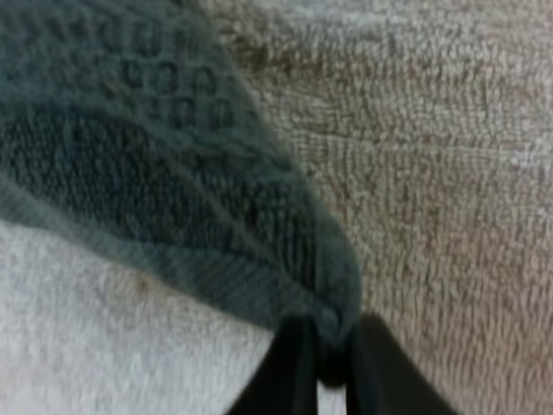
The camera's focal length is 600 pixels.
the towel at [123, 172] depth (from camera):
14.5cm
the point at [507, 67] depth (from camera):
15.7cm
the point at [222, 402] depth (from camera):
18.6cm
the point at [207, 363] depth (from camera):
18.1cm
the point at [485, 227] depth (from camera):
16.6cm
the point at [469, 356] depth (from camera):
17.5cm
